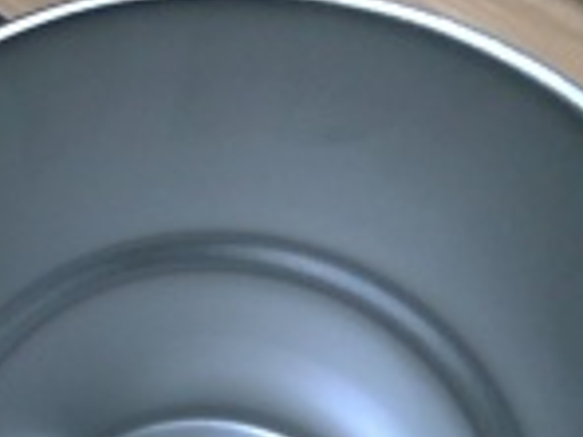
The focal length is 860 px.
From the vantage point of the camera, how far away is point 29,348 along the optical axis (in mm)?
99

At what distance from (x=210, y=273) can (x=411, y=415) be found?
0.03 metres

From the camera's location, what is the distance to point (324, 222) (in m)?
0.10

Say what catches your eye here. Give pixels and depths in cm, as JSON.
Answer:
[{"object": "steel cup", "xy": [238, 431], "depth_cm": 11.6}]

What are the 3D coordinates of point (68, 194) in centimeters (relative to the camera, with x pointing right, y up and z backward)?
(-2.5, 0.3, -9.4)

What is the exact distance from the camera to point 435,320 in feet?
0.33

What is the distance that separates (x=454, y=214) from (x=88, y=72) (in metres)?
0.04

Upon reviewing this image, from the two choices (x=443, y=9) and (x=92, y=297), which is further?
(x=443, y=9)

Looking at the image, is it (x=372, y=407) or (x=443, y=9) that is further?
(x=443, y=9)

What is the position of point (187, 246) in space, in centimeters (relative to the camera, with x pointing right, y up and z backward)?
(-1.3, -0.3, -10.2)

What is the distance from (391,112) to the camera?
0.09 meters

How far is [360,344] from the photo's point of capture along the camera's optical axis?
10.6 centimetres

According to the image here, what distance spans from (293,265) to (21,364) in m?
0.04

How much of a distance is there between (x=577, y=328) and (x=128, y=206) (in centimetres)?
4.8

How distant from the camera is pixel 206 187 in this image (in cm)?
9.9

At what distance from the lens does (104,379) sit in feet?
0.36

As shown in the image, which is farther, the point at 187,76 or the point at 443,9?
the point at 443,9

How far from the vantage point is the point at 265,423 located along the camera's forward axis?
116 millimetres
